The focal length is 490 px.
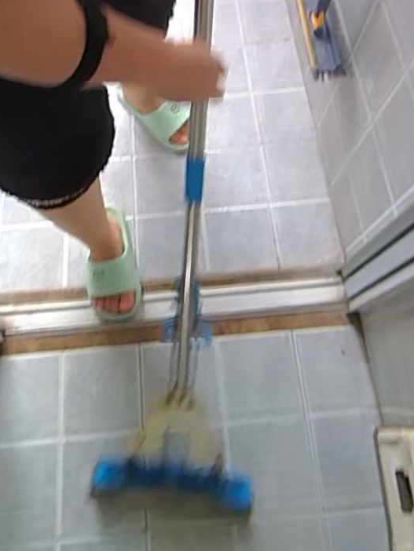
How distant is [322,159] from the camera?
3.454 feet

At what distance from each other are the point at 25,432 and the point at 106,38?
30.94 inches

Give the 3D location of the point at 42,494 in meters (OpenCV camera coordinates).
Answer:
(-0.283, 0.359, 0.926)

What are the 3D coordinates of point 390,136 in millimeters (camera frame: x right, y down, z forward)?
(288, -223, 742)

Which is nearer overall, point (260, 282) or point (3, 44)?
point (3, 44)

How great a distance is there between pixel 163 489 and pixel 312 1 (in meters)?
0.911

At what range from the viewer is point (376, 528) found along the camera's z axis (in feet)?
2.955

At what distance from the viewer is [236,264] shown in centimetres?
102.0

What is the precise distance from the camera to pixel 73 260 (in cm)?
101.2

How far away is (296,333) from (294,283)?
95 millimetres

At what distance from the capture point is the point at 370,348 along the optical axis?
38.13 inches

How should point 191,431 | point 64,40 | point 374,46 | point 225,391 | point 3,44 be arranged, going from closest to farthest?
point 3,44 < point 64,40 < point 374,46 < point 191,431 < point 225,391

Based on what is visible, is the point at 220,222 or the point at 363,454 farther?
the point at 220,222

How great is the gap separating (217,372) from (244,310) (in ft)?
0.415

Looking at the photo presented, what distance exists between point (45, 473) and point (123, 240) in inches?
16.90

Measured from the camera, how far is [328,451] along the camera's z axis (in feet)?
3.076

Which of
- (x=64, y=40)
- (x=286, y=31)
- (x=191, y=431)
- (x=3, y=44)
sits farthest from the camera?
(x=286, y=31)

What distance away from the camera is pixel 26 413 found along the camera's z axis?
95.0 centimetres

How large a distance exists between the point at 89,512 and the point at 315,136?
2.766 feet

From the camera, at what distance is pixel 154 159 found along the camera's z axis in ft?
3.450

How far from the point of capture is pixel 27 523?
91.5 centimetres

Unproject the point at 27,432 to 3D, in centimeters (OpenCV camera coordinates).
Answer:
(-32.1, 26.7, 94.0)

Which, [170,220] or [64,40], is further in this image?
[170,220]
